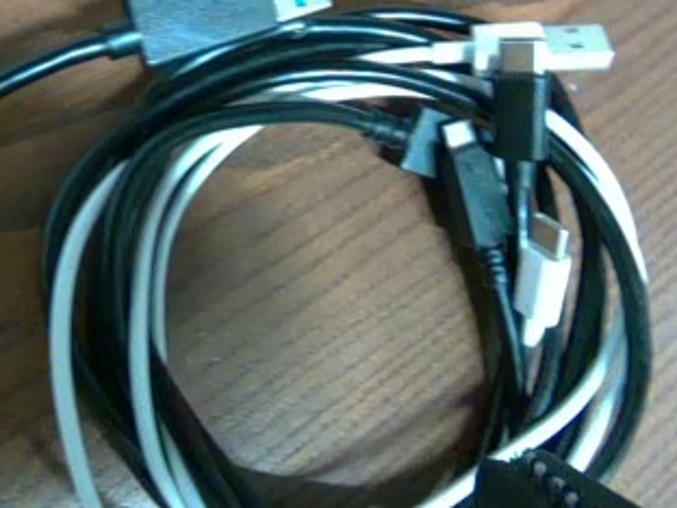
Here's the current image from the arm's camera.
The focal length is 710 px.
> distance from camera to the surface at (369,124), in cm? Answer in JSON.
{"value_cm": 15.1}
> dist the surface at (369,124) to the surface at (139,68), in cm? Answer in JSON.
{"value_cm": 4.9}
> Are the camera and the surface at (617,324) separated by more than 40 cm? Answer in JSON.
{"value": false}
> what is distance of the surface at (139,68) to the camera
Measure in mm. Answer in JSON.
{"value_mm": 141}
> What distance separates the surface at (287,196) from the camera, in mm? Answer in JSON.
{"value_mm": 154}
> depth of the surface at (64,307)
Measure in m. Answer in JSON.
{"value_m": 0.114}
